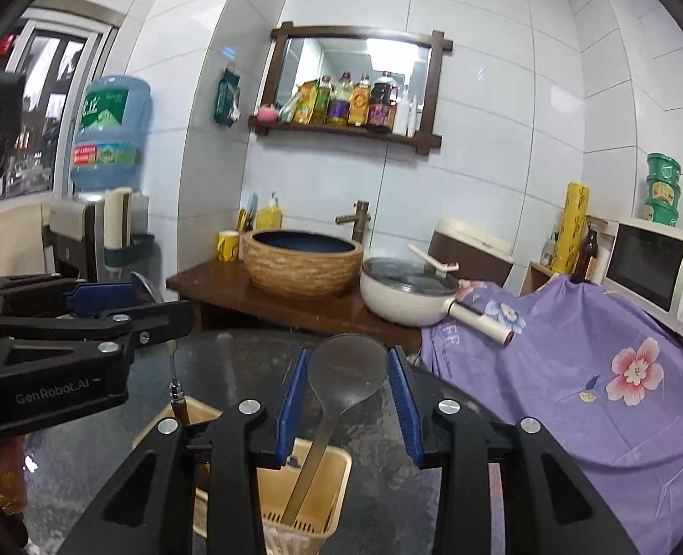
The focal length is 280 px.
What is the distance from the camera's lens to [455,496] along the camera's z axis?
0.145 feet

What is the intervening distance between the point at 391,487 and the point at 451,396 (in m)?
0.25

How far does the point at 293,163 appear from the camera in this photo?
107.2cm

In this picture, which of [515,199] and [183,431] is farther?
[515,199]

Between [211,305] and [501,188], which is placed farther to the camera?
[501,188]

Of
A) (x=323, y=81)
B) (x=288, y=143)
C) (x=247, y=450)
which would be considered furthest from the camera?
(x=288, y=143)

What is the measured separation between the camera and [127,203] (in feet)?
1.98

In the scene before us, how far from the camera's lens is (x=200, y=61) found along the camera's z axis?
623 mm

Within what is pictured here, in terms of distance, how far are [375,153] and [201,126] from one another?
65.4cm

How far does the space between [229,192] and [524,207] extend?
47.85 inches

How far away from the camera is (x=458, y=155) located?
0.95m

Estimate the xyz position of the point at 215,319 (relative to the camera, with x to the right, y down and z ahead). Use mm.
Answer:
(-435, 145, 894)

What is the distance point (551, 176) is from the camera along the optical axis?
0.88m

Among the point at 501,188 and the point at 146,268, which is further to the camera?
the point at 501,188

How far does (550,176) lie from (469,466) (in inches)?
50.33

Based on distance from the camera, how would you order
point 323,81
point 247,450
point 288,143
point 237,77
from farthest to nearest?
point 288,143 → point 323,81 → point 237,77 → point 247,450

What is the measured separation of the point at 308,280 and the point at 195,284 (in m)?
0.36

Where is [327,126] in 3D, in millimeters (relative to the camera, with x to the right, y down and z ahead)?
(-54, -551, 920)

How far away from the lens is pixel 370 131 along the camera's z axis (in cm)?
90.1

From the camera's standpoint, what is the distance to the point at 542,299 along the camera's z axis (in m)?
0.76

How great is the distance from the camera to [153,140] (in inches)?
28.49

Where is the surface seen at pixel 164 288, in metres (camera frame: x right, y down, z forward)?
(-0.642, 0.039, 0.869)

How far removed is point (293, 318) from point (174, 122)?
75.0 centimetres
